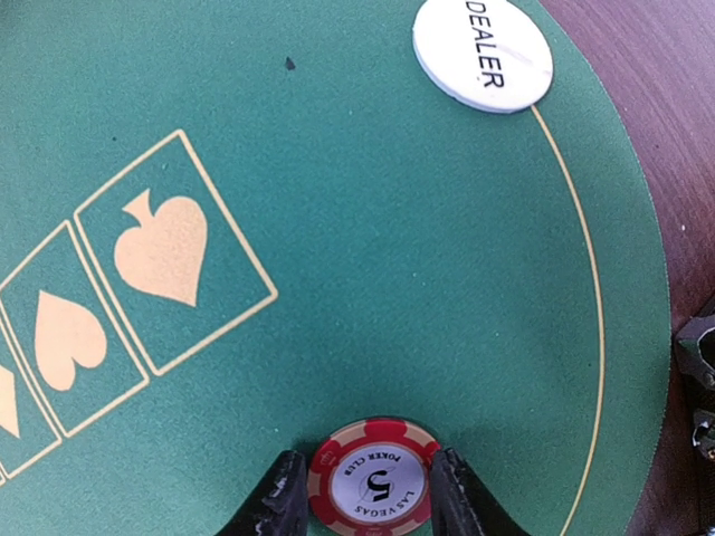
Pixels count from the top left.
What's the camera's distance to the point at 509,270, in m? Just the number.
0.101
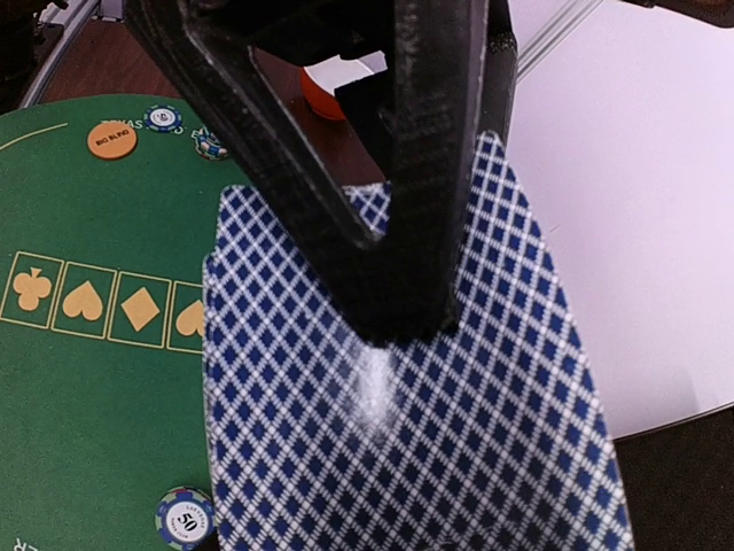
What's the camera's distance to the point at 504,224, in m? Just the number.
0.065
